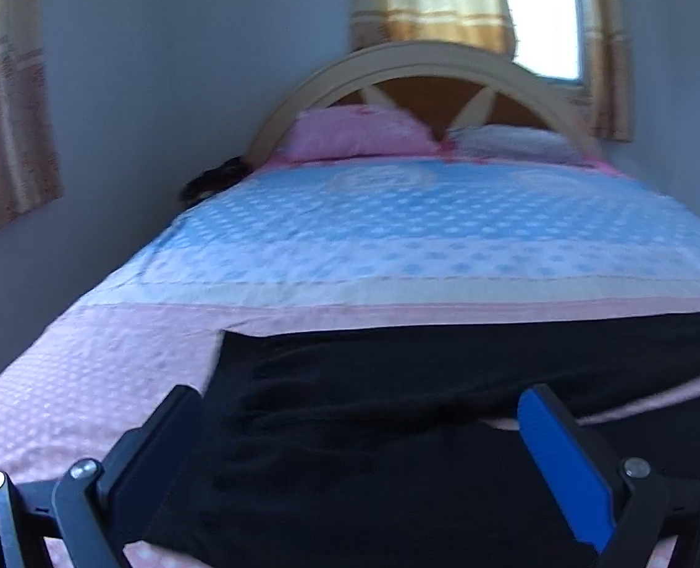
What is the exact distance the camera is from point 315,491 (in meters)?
0.233

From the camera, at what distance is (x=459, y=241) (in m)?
0.636

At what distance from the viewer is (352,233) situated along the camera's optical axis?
660mm

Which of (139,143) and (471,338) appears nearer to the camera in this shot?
(471,338)

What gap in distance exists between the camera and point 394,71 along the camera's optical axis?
165.9 cm

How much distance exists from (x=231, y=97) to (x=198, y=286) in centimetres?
170.5

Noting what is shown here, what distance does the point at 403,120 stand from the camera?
1431 mm

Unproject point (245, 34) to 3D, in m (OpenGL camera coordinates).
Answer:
(-0.562, 1.320, -1.634)

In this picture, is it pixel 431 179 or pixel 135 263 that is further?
pixel 431 179

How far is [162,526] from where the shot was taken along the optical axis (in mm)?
194

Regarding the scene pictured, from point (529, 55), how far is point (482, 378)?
2107 mm

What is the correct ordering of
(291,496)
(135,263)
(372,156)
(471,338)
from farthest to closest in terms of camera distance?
(372,156), (135,263), (471,338), (291,496)

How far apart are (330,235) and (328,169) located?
0.517m

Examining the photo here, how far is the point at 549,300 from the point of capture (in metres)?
0.471

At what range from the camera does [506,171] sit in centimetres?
118.2

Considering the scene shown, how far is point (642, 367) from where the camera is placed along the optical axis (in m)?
0.331

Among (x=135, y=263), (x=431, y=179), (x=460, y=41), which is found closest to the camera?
(x=135, y=263)

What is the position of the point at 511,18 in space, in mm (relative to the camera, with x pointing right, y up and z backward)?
(847, 1400, -1493)

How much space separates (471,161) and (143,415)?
4.288ft

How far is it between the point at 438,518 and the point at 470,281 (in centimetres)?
36.0

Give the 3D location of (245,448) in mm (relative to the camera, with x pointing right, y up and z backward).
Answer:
(-78, -123, -256)

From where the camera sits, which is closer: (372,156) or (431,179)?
(431,179)

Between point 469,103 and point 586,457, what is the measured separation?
1.971 metres
